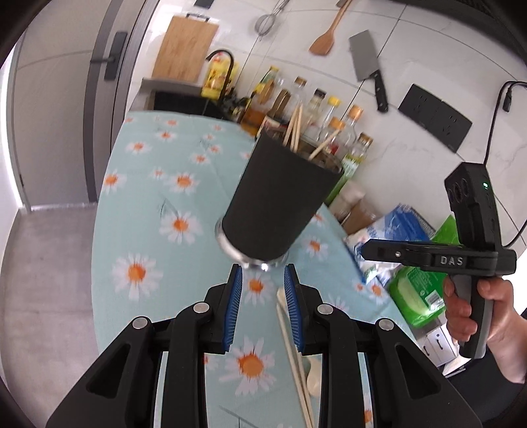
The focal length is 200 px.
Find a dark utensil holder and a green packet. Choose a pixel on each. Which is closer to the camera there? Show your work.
Dark utensil holder: pixel (280, 191), depth: about 20.1 cm
Green packet: pixel (416, 290), depth: about 30.2 cm
Depths: 20.1 < 30.2
Closer: dark utensil holder
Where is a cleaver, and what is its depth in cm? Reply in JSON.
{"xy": [370, 64], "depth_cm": 36.3}
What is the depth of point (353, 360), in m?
0.05
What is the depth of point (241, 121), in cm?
68.1
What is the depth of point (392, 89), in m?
0.35
